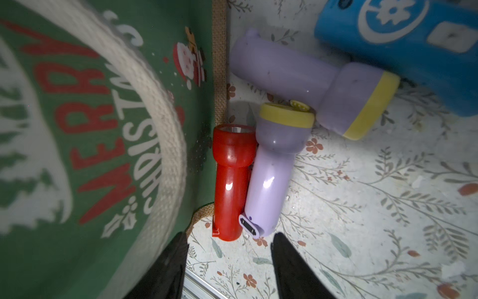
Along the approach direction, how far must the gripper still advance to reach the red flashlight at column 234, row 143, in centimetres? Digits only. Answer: 7.3
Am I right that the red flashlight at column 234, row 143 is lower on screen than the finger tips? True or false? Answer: false
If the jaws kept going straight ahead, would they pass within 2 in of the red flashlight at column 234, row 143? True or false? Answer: true
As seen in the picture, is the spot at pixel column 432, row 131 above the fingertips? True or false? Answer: true
